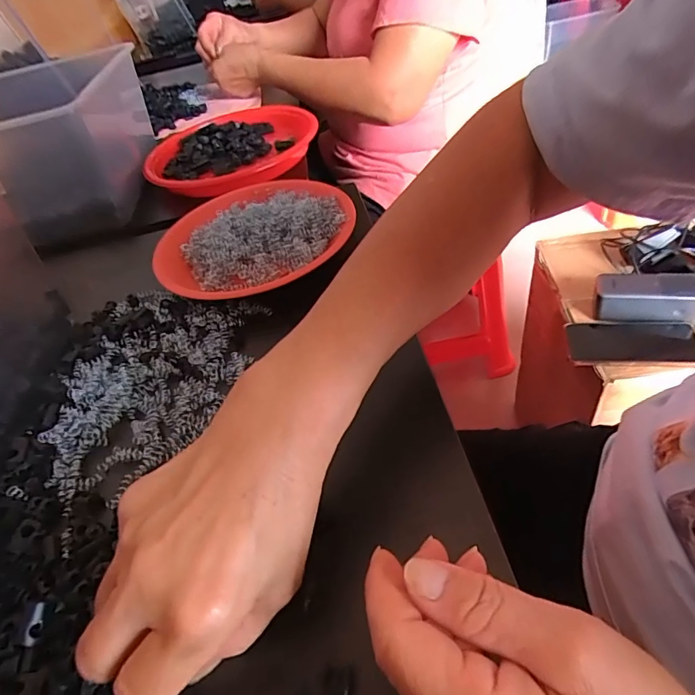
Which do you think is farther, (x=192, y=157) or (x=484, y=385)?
(x=484, y=385)

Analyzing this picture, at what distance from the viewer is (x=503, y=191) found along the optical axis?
0.832 ft

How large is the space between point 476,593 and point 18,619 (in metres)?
0.242

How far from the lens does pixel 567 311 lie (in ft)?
2.284

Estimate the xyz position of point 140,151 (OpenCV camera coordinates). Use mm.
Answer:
(-327, -310, 727)

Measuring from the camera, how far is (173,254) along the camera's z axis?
1.499ft

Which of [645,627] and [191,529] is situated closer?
[191,529]

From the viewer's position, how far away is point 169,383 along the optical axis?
13.99 inches

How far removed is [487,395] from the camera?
1.257 meters

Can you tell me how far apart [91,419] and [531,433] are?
17.58 inches

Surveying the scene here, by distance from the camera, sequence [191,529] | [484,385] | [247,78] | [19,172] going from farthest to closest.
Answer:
[484,385] > [247,78] > [19,172] > [191,529]

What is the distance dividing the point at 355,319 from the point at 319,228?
242mm

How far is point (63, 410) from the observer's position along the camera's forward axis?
33.9 centimetres

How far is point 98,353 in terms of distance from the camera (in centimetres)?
39.2

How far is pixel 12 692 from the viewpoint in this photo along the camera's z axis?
0.716 ft

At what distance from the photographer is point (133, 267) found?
1.757ft

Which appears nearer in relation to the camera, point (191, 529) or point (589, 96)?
point (191, 529)

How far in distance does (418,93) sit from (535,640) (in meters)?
0.727

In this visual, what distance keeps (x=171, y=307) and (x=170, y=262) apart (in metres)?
0.056

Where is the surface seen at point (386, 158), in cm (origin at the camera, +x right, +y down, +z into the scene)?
(7.2, -35.2, 85.7)

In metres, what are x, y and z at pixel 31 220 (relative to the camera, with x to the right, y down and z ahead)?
(-0.376, -0.150, 0.547)

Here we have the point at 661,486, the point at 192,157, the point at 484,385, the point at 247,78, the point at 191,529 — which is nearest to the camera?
the point at 191,529
